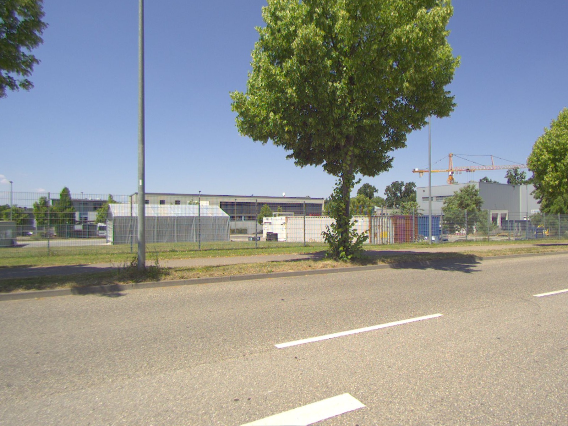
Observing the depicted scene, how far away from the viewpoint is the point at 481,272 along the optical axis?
9.04m

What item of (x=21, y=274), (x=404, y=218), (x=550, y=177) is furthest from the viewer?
(x=404, y=218)

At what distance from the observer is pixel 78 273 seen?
7304mm

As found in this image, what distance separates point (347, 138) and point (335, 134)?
40.8 inches

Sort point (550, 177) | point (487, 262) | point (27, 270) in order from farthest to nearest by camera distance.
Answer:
point (550, 177), point (487, 262), point (27, 270)

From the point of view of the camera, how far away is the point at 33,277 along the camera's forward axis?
689 centimetres

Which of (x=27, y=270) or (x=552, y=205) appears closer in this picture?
(x=27, y=270)

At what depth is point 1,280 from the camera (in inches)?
261

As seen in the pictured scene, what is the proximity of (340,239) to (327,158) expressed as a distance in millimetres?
2915

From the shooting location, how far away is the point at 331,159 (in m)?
11.8

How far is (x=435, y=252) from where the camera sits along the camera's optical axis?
12.1 m

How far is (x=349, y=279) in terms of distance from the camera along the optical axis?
7855 millimetres

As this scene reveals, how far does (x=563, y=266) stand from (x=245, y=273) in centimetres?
976

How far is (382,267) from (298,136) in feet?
15.7

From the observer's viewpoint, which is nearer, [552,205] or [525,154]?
[525,154]

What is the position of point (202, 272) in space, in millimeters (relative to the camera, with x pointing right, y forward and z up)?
(-1782, 7728, -1264)

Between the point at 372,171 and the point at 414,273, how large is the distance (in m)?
4.56

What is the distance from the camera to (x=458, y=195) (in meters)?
56.9

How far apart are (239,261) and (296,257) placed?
5.80 ft

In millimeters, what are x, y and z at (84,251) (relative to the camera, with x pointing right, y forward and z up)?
(-6775, 12035, -1274)

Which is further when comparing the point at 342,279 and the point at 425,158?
the point at 425,158

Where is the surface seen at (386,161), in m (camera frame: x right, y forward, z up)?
(3.51, 11.85, 1.69)

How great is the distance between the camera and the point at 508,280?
800 cm
